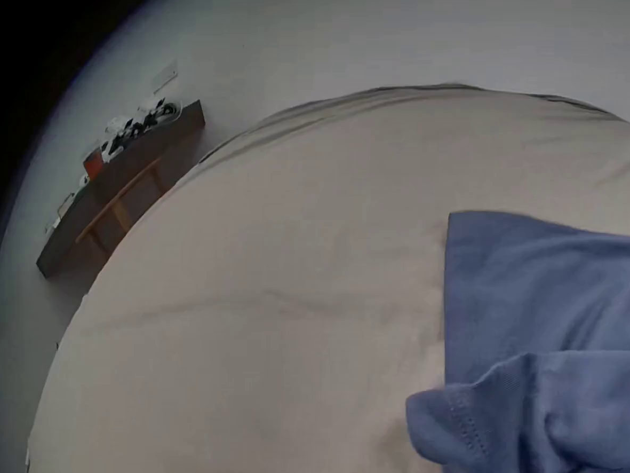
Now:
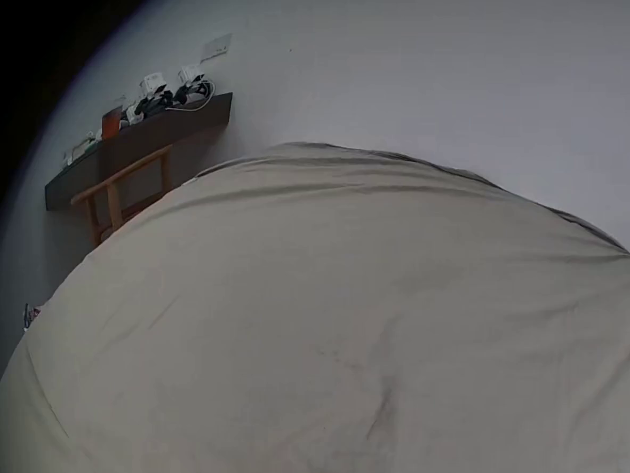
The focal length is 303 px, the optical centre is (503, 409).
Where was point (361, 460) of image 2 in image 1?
[424, 201]
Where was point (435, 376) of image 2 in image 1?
[470, 165]
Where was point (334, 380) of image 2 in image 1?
[390, 177]
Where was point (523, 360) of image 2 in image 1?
[539, 158]
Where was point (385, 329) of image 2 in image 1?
[421, 154]
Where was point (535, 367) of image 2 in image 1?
[551, 161]
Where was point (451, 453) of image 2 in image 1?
[497, 193]
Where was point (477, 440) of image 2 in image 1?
[516, 187]
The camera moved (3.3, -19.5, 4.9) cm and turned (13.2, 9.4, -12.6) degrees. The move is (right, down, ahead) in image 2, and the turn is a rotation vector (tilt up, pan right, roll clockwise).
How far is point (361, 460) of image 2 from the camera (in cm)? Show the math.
Match in image 1: (424, 201)
Lens distortion: too large to triangulate
Depth ≈ 21.7 cm
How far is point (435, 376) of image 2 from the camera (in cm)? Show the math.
Match in image 1: (470, 165)
Lens distortion: too large to triangulate
Depth ≈ 29.3 cm
